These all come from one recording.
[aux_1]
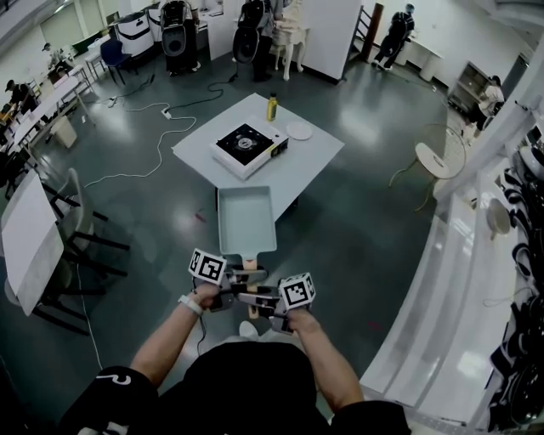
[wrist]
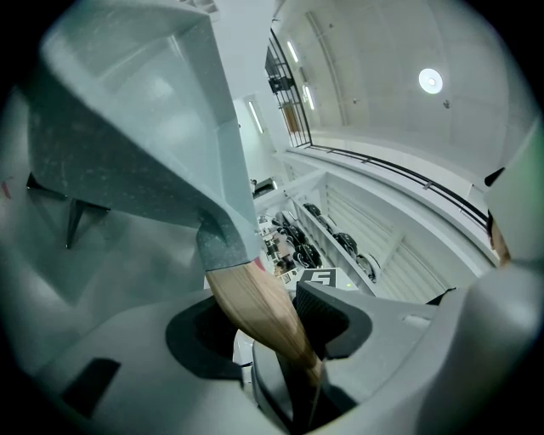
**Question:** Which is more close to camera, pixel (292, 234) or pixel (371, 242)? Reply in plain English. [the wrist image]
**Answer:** The nearer to the camera, of pixel (292, 234) and pixel (371, 242), is pixel (292, 234).

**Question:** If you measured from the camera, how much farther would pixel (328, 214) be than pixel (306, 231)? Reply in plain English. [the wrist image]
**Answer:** Along the depth axis, pixel (328, 214) lies beyond pixel (306, 231) by 116 centimeters.

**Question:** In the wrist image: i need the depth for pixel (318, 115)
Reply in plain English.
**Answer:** From the lens, pixel (318, 115) is about 556 centimeters away.

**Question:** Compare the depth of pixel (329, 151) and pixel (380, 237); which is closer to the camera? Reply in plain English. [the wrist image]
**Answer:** Of pixel (329, 151) and pixel (380, 237), the one in front from the camera's view is pixel (380, 237).

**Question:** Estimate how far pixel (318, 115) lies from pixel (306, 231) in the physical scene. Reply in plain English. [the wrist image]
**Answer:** Taking depth into account, pixel (306, 231) and pixel (318, 115) are 687 centimeters apart.

